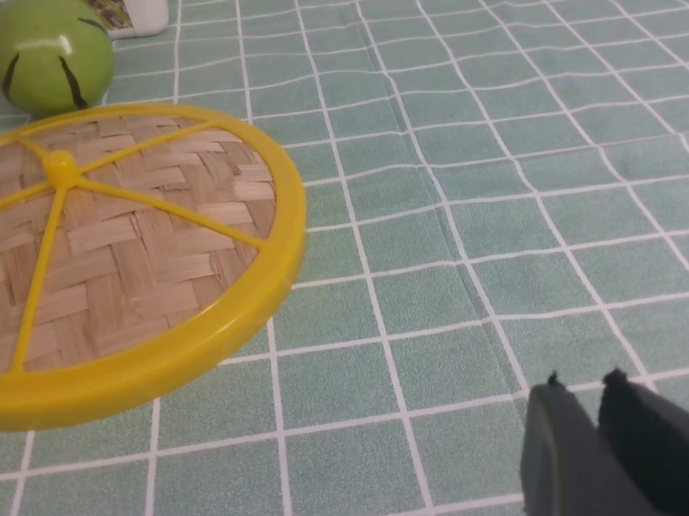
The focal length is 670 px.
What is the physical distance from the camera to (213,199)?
1.060 ft

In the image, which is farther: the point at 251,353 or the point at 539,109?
the point at 539,109

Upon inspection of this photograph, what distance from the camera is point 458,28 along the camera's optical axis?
517 millimetres

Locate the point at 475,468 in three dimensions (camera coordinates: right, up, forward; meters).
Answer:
(0.047, -0.076, 0.241)

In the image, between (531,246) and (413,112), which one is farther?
(413,112)

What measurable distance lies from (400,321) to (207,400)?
8.9cm

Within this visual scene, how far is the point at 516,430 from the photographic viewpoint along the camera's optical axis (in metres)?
0.25

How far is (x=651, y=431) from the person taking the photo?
0.09 metres

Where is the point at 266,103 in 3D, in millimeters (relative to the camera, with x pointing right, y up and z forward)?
(-52, 103, 446)

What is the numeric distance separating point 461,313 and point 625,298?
2.86 inches

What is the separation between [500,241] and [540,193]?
0.05 m

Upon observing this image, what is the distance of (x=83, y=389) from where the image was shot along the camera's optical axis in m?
0.25

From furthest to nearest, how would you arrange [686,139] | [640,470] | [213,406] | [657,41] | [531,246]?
1. [657,41]
2. [686,139]
3. [531,246]
4. [213,406]
5. [640,470]

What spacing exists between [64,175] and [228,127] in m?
0.10

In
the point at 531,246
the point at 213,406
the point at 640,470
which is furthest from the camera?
the point at 531,246

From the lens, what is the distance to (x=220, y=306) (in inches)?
11.08

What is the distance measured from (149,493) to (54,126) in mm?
247

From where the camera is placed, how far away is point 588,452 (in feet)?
0.29

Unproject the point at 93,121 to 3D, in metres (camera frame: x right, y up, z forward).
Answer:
(-0.147, 0.080, 0.393)

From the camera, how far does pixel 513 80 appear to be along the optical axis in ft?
1.48

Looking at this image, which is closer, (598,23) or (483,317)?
(483,317)

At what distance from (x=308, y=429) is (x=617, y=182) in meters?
0.22

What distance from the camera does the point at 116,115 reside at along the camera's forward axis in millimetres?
403
